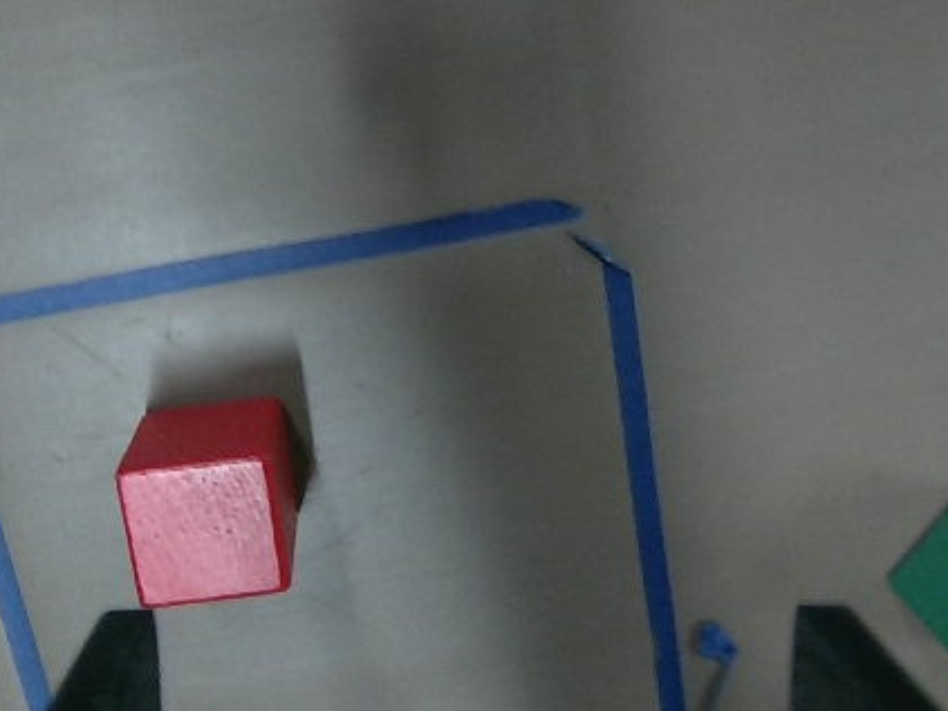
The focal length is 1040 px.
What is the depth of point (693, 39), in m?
0.344
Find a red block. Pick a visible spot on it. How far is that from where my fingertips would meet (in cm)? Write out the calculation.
Where the fingertips would meet: at (483, 628), depth: about 16.0 cm
Red block: at (205, 474), depth: about 32.3 cm
Forward = object depth - fingertip depth = 32.3 - 16.0 = 16.3 cm
Right of the fingertips: about -7.4 cm
Down from the fingertips: about 1.1 cm
Distance = sqrt(forward^2 + right^2 + down^2) = sqrt(16.3^2 + (-7.4)^2 + 1.1^2) = 17.9 cm
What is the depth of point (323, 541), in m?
0.384
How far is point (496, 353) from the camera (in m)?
0.368
